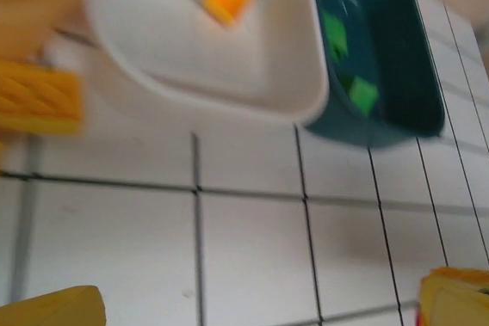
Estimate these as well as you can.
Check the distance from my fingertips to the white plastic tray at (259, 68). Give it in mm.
I'd put it at 251 mm.

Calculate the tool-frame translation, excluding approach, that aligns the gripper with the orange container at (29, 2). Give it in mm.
Move 108 mm to the left and 77 mm up.

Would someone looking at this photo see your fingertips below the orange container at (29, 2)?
Yes.

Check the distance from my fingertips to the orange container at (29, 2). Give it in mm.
I'd put it at 168 mm.

